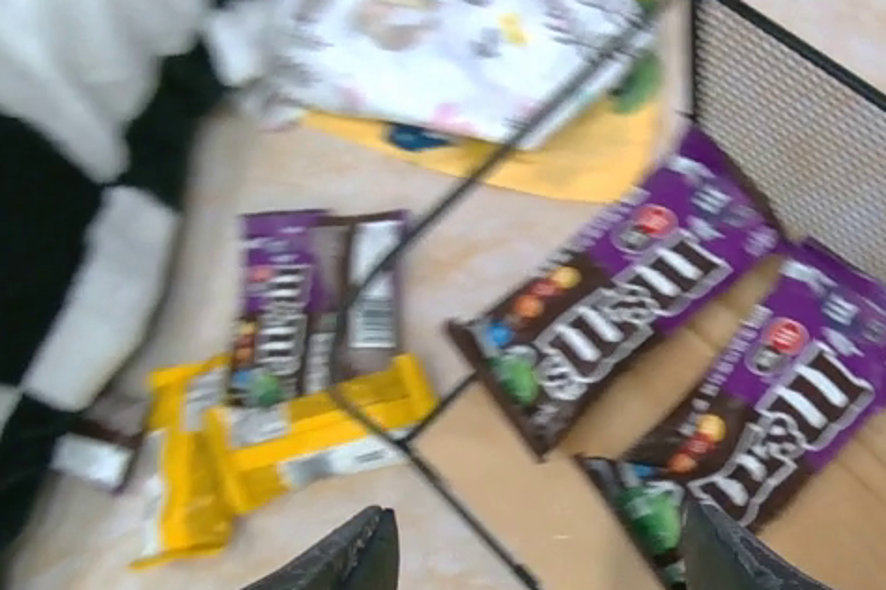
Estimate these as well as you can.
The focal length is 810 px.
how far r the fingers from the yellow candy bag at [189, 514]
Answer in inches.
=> 14.8
